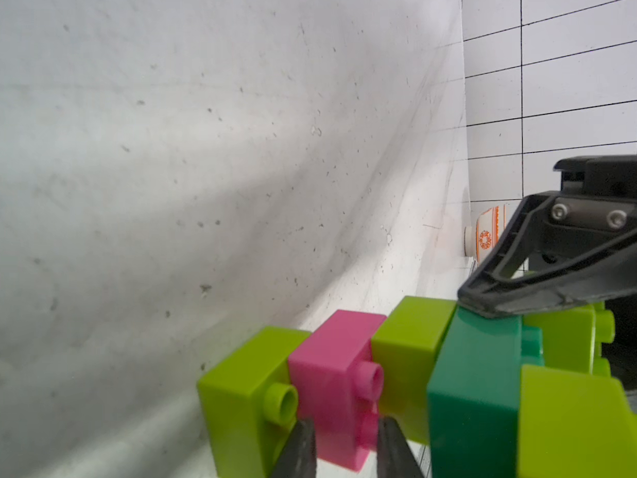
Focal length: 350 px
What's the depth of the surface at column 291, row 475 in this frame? I'd estimate 7.4 cm.
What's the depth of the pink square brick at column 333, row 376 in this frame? I'd estimate 8.9 cm.
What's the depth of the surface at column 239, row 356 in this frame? I'd estimate 10.1 cm.
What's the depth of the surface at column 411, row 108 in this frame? I'd estimate 28.5 cm.
